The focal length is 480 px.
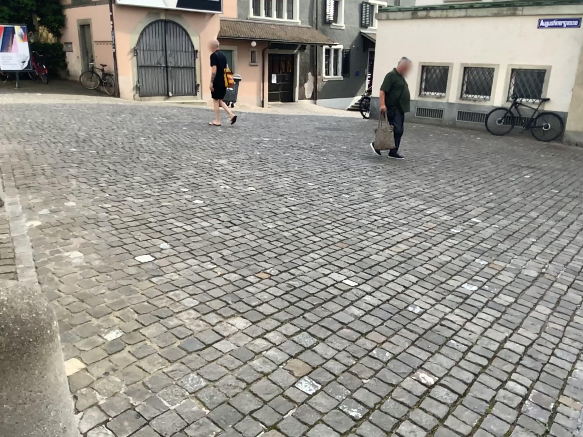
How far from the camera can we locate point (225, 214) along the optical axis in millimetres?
4461

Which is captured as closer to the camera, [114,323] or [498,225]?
[114,323]

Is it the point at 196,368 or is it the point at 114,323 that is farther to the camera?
the point at 114,323

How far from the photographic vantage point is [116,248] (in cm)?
347

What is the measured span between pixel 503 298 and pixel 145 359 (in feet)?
7.79

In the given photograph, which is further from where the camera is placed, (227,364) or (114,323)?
(114,323)

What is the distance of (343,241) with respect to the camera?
4035 mm

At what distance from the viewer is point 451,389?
228 centimetres

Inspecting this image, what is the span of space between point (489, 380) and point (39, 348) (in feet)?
6.63

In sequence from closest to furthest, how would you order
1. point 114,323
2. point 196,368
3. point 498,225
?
1. point 196,368
2. point 114,323
3. point 498,225

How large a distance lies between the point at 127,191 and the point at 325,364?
3.30 meters

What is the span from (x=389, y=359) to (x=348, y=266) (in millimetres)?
1147

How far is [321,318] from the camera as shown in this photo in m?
2.77

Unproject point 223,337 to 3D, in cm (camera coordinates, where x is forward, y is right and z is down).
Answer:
(248, -33, 61)

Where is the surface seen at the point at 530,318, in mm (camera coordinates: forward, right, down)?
(3027, 1529, 626)

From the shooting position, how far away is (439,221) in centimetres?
489

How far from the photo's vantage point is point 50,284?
9.45 ft

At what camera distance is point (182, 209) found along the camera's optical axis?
448 cm

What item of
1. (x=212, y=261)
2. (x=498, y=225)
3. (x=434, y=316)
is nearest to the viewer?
(x=434, y=316)

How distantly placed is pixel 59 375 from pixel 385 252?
2798 mm

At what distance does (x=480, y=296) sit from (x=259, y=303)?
1.54 meters

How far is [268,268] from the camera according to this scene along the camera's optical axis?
3.37 metres

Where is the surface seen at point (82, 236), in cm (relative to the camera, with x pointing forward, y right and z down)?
(365, -155, 14)
